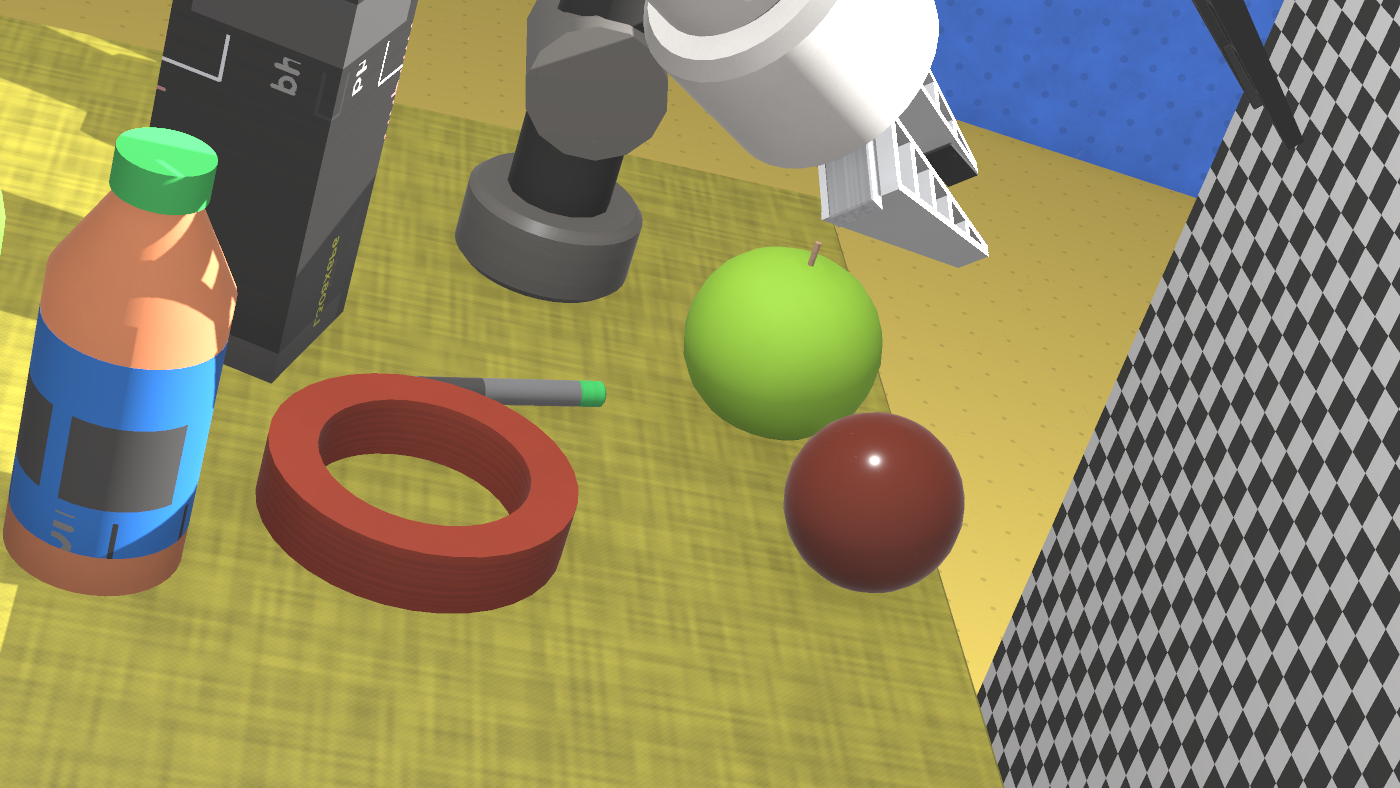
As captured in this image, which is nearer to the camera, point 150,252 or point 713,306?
point 150,252

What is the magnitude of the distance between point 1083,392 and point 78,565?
2007mm

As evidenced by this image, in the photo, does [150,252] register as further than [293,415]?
No

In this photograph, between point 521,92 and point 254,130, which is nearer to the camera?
point 254,130

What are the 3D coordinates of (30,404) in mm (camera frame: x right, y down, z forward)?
(-207, 3, 711)

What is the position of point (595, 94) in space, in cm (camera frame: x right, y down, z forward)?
(-4.2, -12.2, 93.4)

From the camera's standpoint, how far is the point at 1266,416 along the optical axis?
1.064 metres

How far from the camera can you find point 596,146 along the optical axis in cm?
94.6

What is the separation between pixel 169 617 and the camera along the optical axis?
2.404 ft

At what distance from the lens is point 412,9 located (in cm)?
85.3

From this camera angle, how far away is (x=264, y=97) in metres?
0.812

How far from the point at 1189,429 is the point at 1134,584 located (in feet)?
0.284

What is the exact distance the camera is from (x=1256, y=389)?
42.48 inches

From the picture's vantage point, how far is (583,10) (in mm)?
931

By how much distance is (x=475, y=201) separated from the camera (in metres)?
0.974

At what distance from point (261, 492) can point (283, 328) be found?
3.28 inches

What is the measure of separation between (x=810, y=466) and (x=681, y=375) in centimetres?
13.9
